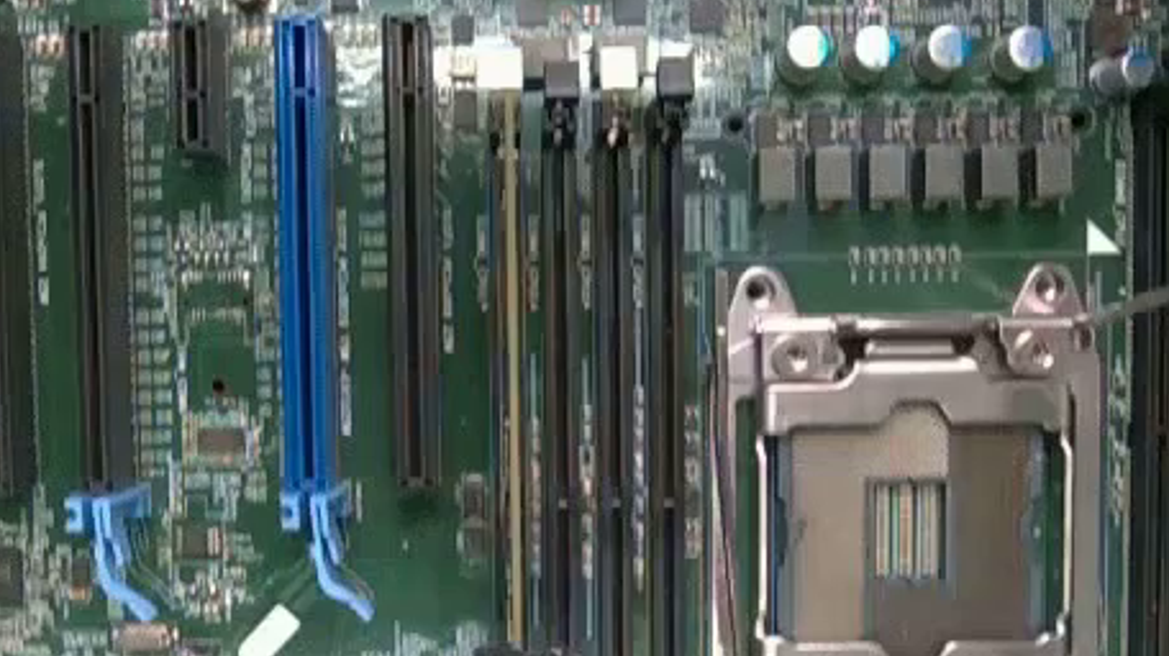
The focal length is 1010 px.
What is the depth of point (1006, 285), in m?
0.20
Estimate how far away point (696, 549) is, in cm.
19.9
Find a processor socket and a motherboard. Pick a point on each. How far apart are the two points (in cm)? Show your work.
Processor socket: at (921, 513), depth ≈ 19.7 cm
Motherboard: at (557, 213), depth ≈ 19.7 cm
Gap across the image ≈ 9.3 cm
Depth gap = 19.7 − 19.7 = 0.0 cm
Distance = √(gap across the image² + depth gap²) = √(9.3² + 0.0²) = 9.3 cm
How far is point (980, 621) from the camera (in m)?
0.20
